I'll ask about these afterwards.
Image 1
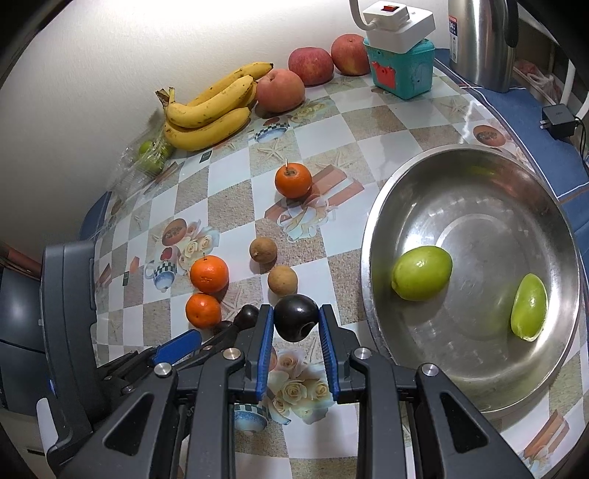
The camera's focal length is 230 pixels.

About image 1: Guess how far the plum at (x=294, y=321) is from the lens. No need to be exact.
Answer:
That's 113 mm.
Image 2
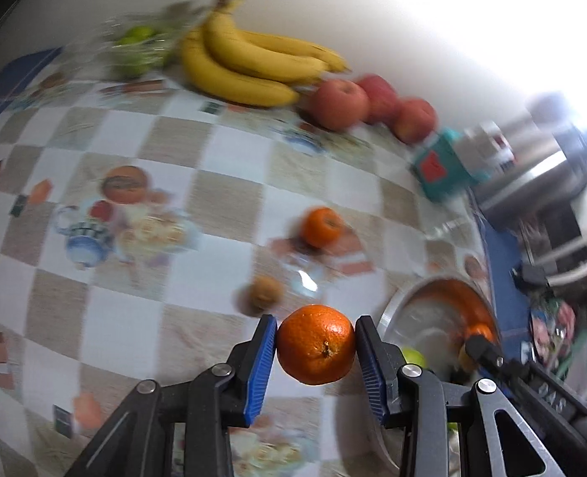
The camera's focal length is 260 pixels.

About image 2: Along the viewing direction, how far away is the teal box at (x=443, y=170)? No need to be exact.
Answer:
Close to 292 mm.
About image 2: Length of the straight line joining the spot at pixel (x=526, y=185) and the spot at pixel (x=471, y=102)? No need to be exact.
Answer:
About 188 mm, straight-line.
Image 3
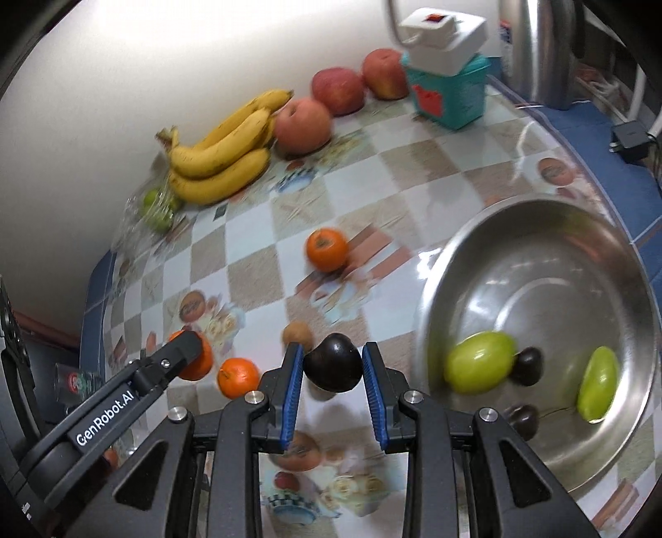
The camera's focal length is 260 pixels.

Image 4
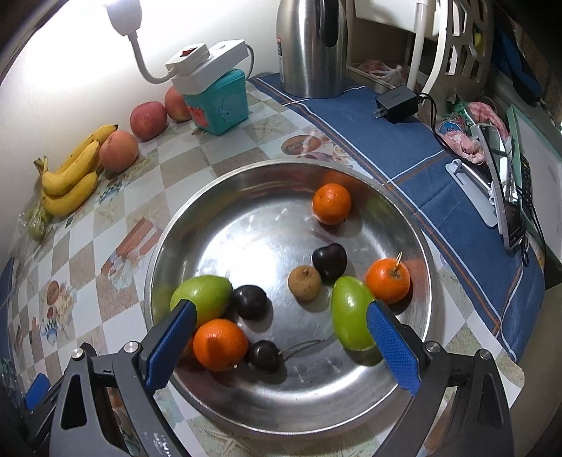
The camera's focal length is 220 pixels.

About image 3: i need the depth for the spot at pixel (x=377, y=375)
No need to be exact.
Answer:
Maybe 90 mm.
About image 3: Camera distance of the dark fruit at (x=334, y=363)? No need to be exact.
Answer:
110 mm or so.
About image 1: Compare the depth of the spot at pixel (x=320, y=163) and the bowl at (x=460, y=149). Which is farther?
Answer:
Looks like the spot at pixel (x=320, y=163).
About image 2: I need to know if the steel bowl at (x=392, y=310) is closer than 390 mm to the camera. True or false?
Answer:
True
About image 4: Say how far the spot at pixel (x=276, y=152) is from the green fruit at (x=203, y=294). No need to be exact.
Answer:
Close to 188 mm.
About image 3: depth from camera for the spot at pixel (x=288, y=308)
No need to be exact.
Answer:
It's 223 mm away.
